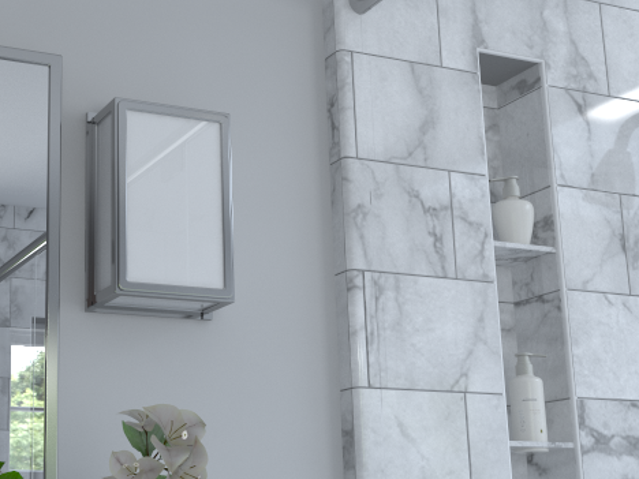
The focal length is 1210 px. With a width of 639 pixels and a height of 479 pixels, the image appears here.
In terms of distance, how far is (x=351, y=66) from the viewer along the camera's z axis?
5.77 feet

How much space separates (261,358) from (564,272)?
355cm

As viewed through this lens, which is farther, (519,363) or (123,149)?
(519,363)

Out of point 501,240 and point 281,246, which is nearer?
point 281,246

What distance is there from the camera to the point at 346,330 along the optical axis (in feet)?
5.47

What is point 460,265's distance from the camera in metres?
5.18

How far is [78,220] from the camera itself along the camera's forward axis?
60.2 inches

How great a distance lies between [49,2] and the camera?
5.19 ft

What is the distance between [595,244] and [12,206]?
12.7 feet

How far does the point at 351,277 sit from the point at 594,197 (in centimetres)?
363

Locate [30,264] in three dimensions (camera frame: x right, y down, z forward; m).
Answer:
(-0.35, 0.03, 1.46)

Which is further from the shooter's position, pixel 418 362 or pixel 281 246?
pixel 418 362

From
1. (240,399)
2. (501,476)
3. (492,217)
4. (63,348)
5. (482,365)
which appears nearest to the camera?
(63,348)

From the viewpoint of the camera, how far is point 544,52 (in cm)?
550

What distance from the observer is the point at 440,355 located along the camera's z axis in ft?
16.4

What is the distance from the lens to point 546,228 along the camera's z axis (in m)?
5.15

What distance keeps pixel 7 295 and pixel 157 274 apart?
18 cm

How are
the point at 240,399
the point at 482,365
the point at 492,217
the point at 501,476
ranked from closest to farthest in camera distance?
the point at 240,399
the point at 501,476
the point at 482,365
the point at 492,217

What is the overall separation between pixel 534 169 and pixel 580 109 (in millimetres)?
320

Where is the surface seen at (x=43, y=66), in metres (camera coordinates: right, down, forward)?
(-0.35, -0.22, 1.53)

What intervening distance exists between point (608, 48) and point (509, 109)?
1.57 ft

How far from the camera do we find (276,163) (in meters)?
1.70

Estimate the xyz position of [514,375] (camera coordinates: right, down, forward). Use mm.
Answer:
(768, 546, 4958)
